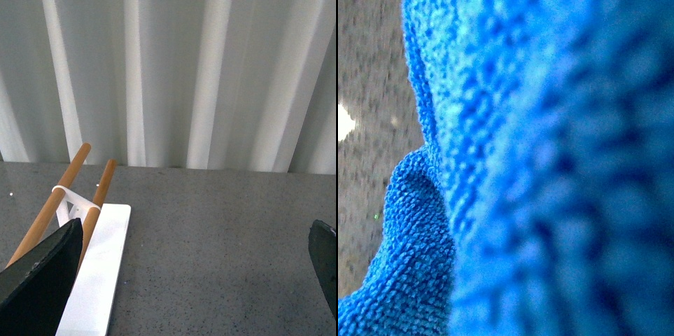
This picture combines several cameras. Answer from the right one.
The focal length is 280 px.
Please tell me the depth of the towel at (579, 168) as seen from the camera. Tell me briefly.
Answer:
The range from the camera to the towel at (579, 168) is 4.7 cm.
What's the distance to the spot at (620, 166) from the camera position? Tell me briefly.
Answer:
Relative to the camera, the spot at (620, 166) sits at a depth of 4.6 cm.
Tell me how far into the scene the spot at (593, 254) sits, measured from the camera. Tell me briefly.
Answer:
Along the camera's viewing axis, the spot at (593, 254) is 4.3 cm out.
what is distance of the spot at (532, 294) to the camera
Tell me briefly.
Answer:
The depth of the spot at (532, 294) is 4.4 cm.
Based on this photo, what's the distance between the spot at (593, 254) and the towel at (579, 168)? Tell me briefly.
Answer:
The distance of the spot at (593, 254) from the towel at (579, 168) is about 1.4 cm.
